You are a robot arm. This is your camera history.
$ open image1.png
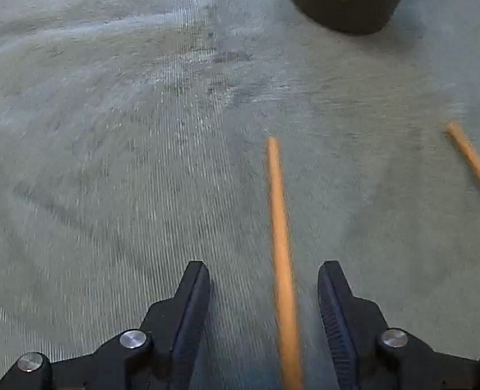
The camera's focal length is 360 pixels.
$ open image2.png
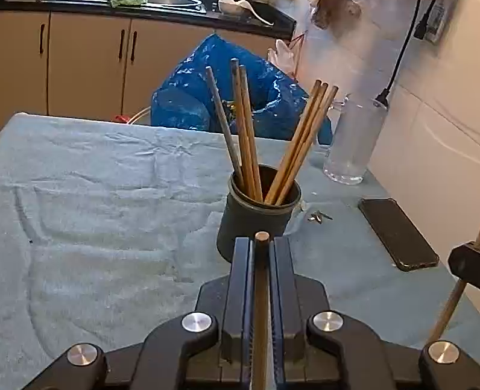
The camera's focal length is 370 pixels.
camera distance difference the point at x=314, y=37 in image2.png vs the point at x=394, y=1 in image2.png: 57.0 centimeters
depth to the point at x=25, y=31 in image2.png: 130.4 centimeters
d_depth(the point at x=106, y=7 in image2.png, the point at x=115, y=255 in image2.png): 91.2 centimeters
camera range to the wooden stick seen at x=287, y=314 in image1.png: 13.6 centimeters
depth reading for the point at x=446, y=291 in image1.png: 14.2 centimeters
